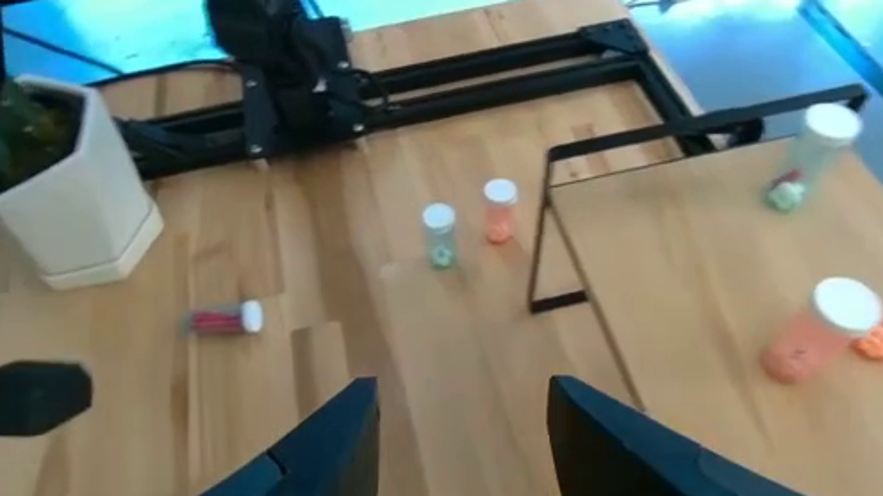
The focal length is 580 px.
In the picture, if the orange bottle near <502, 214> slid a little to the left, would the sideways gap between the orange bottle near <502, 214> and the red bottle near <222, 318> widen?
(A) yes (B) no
B
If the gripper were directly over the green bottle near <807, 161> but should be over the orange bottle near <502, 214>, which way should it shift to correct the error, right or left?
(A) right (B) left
B
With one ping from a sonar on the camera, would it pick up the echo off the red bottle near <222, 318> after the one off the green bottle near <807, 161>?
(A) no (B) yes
B
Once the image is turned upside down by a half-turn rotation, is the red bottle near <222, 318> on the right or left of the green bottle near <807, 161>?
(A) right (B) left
A
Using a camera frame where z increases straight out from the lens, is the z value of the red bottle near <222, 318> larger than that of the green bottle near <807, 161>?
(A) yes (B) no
A
